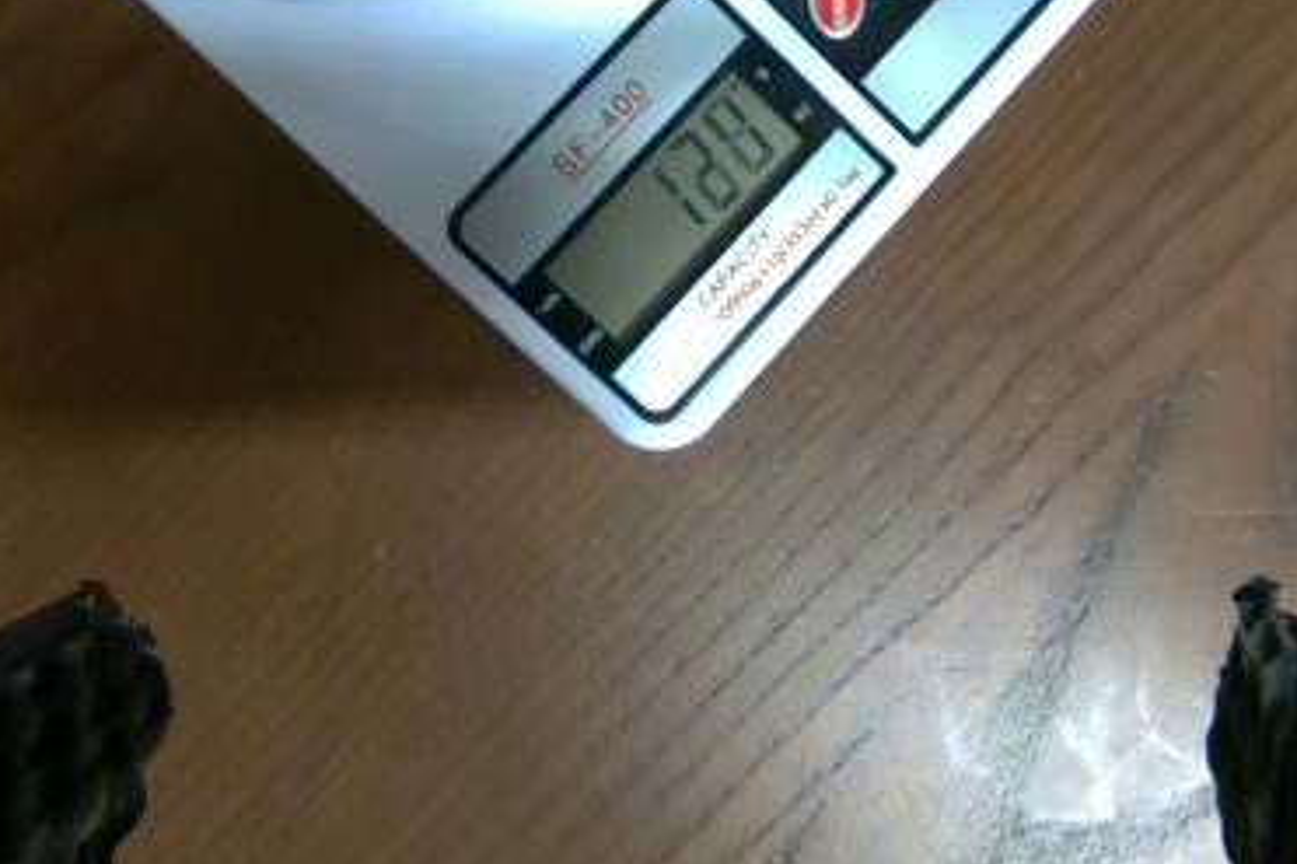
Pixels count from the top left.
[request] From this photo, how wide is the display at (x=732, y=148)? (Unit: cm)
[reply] Something like 2.0cm.
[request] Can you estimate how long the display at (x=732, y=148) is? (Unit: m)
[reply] Roughly 0.052m at its longest.
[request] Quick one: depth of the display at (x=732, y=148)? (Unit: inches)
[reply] It's roughly 8.4in from the lens.
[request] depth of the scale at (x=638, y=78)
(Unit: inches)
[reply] Its depth is about 8.3in.
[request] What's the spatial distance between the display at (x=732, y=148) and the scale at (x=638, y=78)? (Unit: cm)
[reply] I get 2.2cm.
